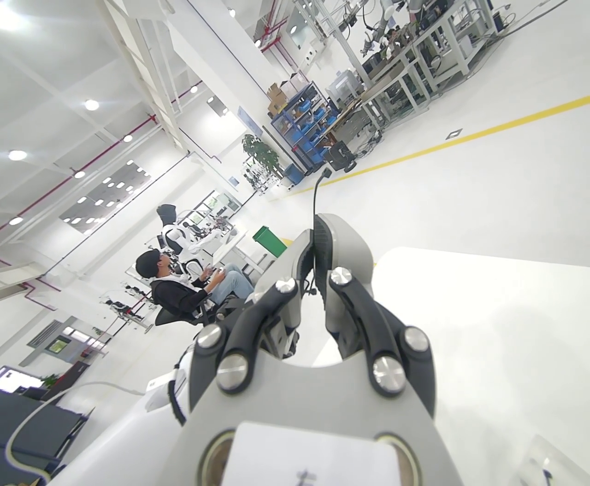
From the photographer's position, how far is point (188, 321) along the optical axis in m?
1.84

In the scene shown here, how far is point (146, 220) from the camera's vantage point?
565.0 centimetres

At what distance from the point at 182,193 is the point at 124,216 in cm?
146.7

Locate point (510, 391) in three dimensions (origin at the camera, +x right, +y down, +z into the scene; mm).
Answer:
(229, 191, 238)

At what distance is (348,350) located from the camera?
0.08m

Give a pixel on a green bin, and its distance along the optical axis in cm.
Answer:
(270,241), 266.7 cm

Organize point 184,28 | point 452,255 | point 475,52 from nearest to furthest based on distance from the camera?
point 452,255, point 475,52, point 184,28

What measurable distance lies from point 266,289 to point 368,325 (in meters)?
0.04

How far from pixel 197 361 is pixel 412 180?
2.27 m

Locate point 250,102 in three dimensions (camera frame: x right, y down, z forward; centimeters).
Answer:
(-127.2, -255.7, 419.7)

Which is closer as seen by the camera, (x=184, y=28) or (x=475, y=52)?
(x=475, y=52)

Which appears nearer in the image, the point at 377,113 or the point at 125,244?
the point at 377,113

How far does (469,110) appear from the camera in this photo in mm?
2185

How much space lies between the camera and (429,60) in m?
3.02

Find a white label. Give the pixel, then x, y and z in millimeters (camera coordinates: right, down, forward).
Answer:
(314, 456), at (0, 49, 44)

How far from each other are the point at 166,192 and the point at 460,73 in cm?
706.4

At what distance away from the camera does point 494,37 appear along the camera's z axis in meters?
2.92

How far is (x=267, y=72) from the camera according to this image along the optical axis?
4.22 meters

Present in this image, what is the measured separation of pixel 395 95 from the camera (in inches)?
142.09
